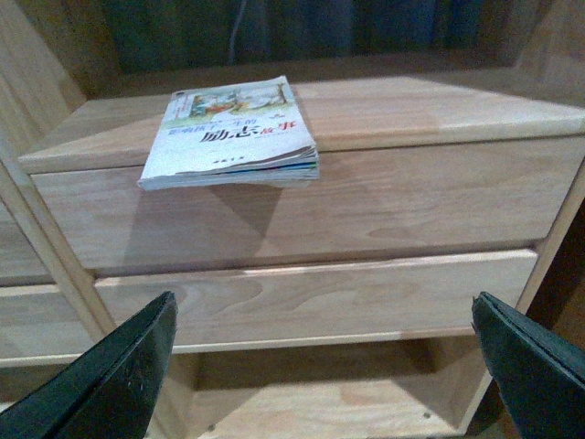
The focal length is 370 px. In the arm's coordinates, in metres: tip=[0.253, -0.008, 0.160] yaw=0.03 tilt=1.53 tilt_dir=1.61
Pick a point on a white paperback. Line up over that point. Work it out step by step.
White paperback: at (232, 128)
Where the gripper would land: (328, 435)
Offset right in the image ≈ -0.068 m
Offset up in the image ≈ 0.257 m
Image right, in the arm's axes = (cos(yaw), sin(yaw)) = (cos(0.03), sin(0.03)) = (1.000, 0.030)
Image up, in the arm's axes = (-sin(yaw), cos(yaw)) = (-0.030, 1.000)
Move = offset right × image right + offset up × image up = -0.068 × (1.000, 0.030) + 0.257 × (-0.030, 1.000) = (-0.076, 0.255) m
New position = tip + move = (0.253, -0.008) + (-0.076, 0.255) = (0.177, 0.247) m
Distance to move = √((-0.076)² + 0.255²) = 0.266 m
Lined up before the move (within 0.02 m)? 0.266 ≥ 0.02, so no
